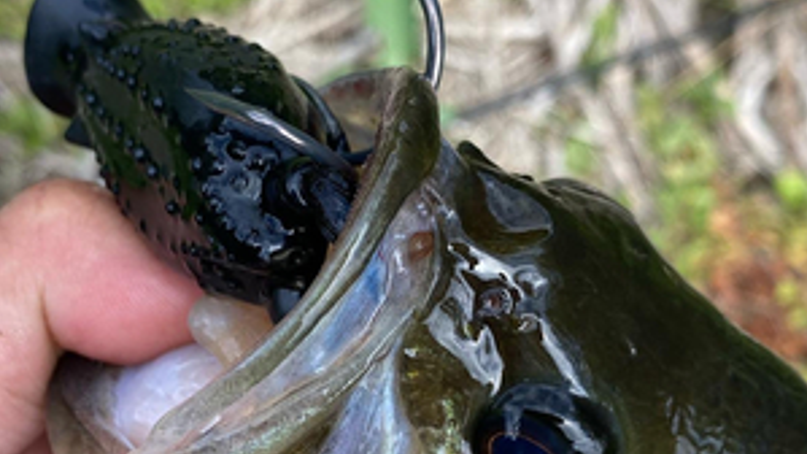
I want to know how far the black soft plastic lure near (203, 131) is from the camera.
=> Around 15.0 centimeters.
